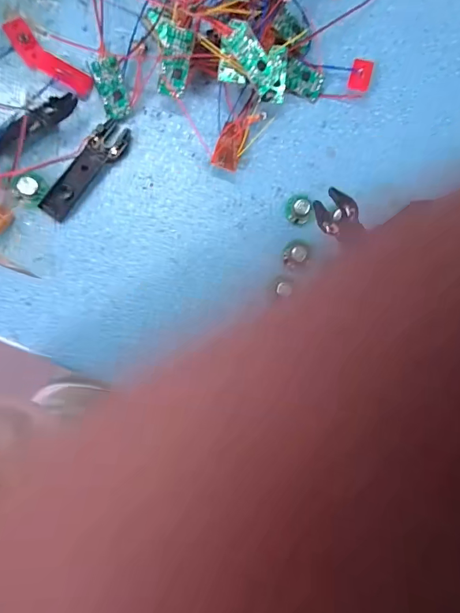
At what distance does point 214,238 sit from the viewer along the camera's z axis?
290 millimetres

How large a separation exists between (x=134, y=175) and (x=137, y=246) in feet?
0.19

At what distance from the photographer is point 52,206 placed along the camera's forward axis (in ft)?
0.90

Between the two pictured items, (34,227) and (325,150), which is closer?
(34,227)

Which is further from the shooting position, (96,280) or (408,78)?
(408,78)

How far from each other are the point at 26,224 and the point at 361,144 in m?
0.29

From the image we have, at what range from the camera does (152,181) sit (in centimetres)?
28.7

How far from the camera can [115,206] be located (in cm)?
28.2

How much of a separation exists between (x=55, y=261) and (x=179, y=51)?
0.19m

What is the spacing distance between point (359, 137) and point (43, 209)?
277 mm

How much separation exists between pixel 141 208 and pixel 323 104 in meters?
0.19

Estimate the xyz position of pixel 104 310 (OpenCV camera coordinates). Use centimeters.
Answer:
(-10.0, 0.3, 27.5)

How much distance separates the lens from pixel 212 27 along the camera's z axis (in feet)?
0.89

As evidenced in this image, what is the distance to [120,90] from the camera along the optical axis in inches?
11.04

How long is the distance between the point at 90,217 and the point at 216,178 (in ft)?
0.35

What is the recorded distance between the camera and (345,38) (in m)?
0.31

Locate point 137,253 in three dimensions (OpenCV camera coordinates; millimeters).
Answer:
(-76, -44, 283)

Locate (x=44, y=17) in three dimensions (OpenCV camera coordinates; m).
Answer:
(-0.151, -0.236, 0.285)

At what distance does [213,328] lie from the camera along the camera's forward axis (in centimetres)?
28.5

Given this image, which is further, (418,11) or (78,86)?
(418,11)

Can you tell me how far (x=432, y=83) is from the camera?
32.0cm
